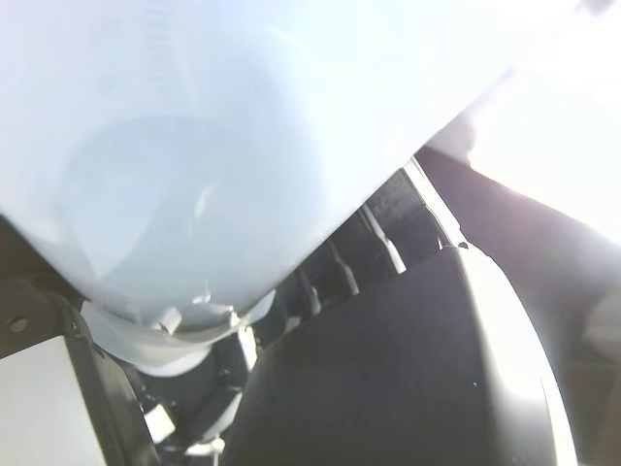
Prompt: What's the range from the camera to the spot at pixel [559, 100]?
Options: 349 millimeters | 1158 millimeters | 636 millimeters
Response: 349 millimeters

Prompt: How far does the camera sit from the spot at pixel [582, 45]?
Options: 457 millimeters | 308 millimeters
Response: 308 millimeters

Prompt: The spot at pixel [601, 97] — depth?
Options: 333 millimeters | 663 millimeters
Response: 333 millimeters

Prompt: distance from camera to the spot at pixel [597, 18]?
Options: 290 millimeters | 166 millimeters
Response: 290 millimeters

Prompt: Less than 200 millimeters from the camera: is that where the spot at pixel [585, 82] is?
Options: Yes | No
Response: No

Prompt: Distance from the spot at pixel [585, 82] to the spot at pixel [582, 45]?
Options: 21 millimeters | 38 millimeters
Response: 38 millimeters

